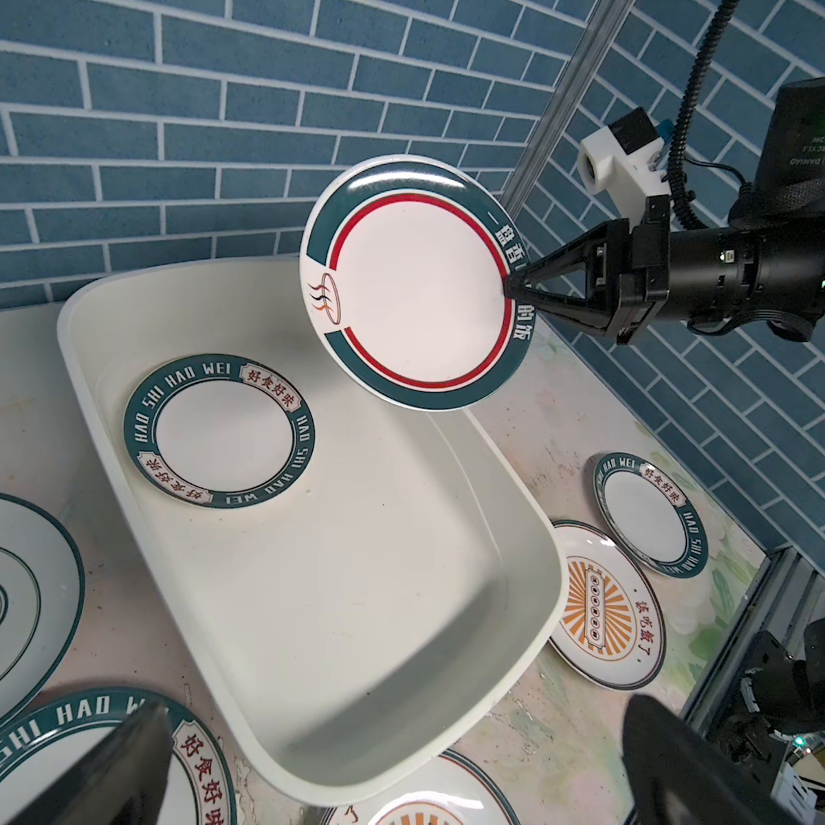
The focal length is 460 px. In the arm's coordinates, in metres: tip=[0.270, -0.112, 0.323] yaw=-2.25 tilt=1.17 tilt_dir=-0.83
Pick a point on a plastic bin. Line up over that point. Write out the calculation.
Plastic bin: at (323, 607)
Going straight down, the gripper lands at: (241, 814)
Error right in the image ~ 0.042 m
Error up in the image ~ 0.137 m
Image right, in the arm's axes = (cos(yaw), sin(yaw)) = (cos(-2.25), sin(-2.25)) = (-0.628, -0.778)
Image up, in the arm's axes = (-sin(yaw), cos(yaw)) = (0.778, -0.628)
Move = error right * image right + error up * image up = 0.042 * (-0.628, -0.778) + 0.137 * (0.778, -0.628) = (0.080, -0.119) m
Target = tip + move = (0.270, -0.112) + (0.080, -0.119) = (0.350, -0.231) m
Distance to move = sqrt(0.080**2 + (-0.119)**2) = 0.143 m
Already lined up (within 0.02 m)? 0.143 >= 0.02, so no
